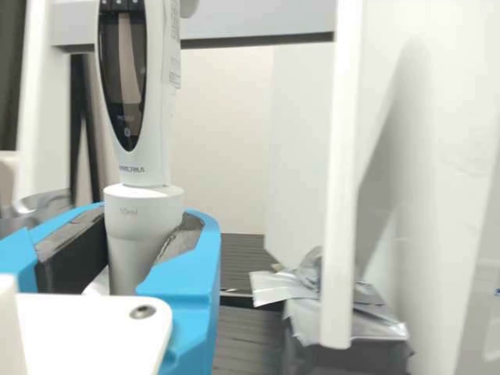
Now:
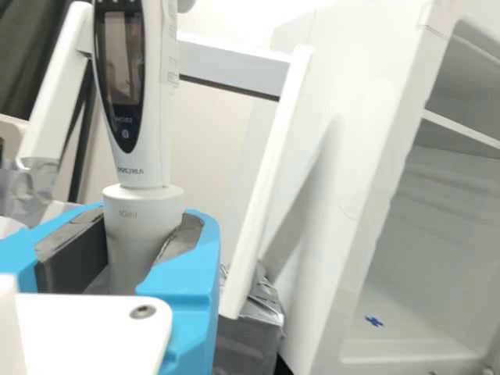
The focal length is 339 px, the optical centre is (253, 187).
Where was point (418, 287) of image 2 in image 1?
out of view
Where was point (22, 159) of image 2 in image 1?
[22, 201]
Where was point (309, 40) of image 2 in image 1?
out of view
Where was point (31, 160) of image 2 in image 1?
[33, 199]
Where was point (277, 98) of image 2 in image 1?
[331, 35]
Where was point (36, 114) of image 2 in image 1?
[23, 139]
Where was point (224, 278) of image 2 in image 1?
[307, 287]
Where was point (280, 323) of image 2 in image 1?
[405, 336]
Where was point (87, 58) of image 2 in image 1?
[68, 54]
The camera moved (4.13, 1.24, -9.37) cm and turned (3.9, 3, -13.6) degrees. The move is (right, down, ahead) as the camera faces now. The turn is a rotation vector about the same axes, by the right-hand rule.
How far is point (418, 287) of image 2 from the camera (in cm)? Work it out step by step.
In image 1: out of view, so can't triangulate
Estimated depth ≈ 58.1 cm
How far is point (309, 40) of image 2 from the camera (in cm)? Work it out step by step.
In image 1: out of view, so can't triangulate
Estimated depth ≈ 48.9 cm
